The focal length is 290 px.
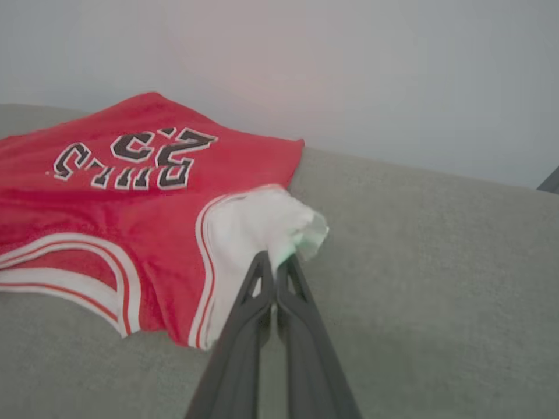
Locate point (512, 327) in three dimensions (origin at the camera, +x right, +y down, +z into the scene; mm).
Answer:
(178, 90, 221)

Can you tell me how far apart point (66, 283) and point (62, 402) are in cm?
8.7

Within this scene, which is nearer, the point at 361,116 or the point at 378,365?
the point at 378,365

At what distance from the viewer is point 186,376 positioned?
0.20 m

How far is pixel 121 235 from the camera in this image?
241 millimetres

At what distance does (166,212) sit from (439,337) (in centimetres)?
24.3

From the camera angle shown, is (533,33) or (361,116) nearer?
(533,33)

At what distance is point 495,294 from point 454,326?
52 mm

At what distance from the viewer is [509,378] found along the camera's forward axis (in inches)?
7.82

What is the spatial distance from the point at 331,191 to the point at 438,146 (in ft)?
0.86

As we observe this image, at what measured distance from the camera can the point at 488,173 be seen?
483 millimetres

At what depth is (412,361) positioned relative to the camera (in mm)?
205

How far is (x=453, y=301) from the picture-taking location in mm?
233

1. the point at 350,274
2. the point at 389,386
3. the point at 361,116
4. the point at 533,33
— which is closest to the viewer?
the point at 389,386

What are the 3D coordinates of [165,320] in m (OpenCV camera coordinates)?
(-0.084, 0.081, 0.205)

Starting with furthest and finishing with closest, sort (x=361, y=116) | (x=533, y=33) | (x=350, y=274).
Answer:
(x=361, y=116), (x=533, y=33), (x=350, y=274)

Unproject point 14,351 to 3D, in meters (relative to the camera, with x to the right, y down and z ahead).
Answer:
(-0.205, 0.110, 0.206)

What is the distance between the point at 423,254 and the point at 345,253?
0.07 m

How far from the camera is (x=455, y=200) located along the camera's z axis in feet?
1.00

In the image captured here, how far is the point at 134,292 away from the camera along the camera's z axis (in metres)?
0.21

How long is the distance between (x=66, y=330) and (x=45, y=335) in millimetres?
17

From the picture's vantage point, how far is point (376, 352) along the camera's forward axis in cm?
20.9
